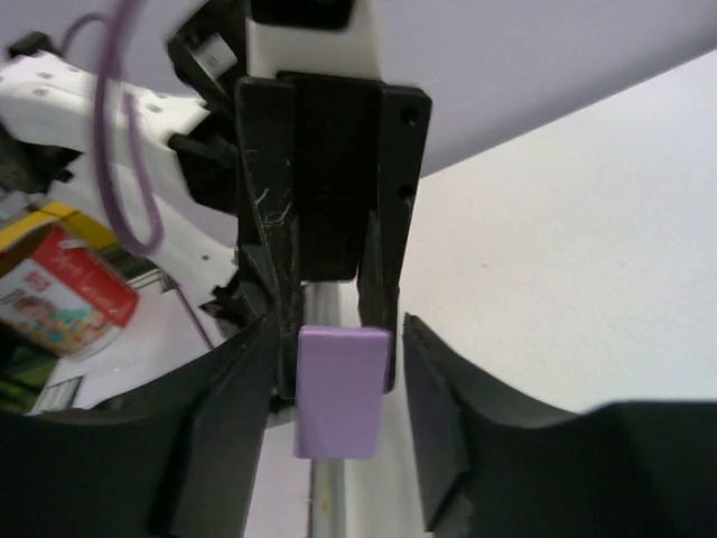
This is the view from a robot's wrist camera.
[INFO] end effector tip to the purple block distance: 1.4 cm.
